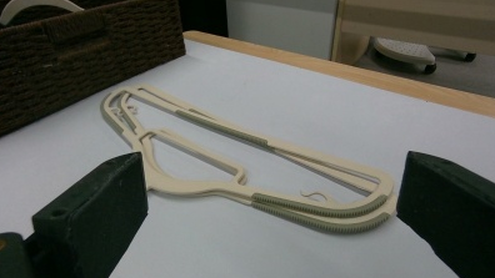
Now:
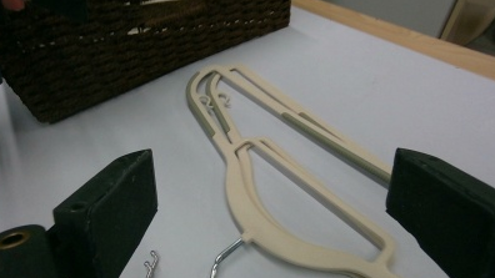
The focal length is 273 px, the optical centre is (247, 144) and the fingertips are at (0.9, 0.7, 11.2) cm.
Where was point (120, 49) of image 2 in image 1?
[37, 79]
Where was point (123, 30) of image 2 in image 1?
[38, 64]
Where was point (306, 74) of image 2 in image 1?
[197, 84]
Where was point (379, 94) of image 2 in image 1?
[247, 90]
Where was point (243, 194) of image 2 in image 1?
[145, 164]
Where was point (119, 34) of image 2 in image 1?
[35, 67]
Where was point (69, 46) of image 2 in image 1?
out of view
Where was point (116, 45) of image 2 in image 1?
[33, 76]
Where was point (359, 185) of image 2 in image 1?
[227, 144]
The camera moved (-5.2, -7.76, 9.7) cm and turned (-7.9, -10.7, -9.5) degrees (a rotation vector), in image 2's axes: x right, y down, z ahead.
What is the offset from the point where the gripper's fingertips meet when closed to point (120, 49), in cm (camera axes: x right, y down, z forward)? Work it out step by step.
Same point in image 1: (37, 79)
Lens distortion: small
With the camera's turn undone = (37, 79) rotated by (7.9, 10.7, 9.5) degrees = (116, 19)
Shift in y = 19 - 49 = -30 px
Pixels from centre = 19 - 144 = -125 px
Depth = (focal length × move down - pixels from centre × move ahead) / shift = (273 × (-7.76) - (-125) × 9.7) / (-30) = (-2118.48 - (-1212.5)) / (-30) = -905.98 / (-30) = 30.2 cm
Right of the camera ≈ -14.2 cm
Down from the camera ≈ -10.7 cm
From the fingertips = (right, down, depth) - fingertips = (-14.2, -10.7, 30.2) - (0.9, 0.7, 11.2) = (-15.1, -11.4, 19.0) cm
Would closing now pinch that exact spot? no
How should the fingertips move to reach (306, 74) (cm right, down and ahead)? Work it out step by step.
Same point in image 1: (197, 84)
Lens distortion: small
With the camera's turn undone = (197, 84) rotated by (7.9, 10.7, 9.5) degrees = (261, 41)
Shift in x = 261 - 306 = -45 px
Pixels from centre = 261 - 247 = 14 px
Depth = (focal length × move right - pixels from centre × move ahead) / shift = (273 × (-5.2) - 14 × 9.7) / (-45) = (-1419.6 - 135.8) / (-45) = -1555.4 / (-45) = 34.6 cm
Right of the camera = (x - centre x) × depth / focal length = (306 - 247) × 34.6 / 273 = 7.5 cm
Down from the camera = (y - centre y) × depth / focal length = (74 - 144) × 34.6 / 273 = -8.9 cm
From the fingertips = (right, down, depth) - fingertips = (7.5, -8.9, 34.6) - (0.9, 0.7, 11.2) = (6.6, -9.6, 23.4) cm
Would closing now pinch that exact spot? no
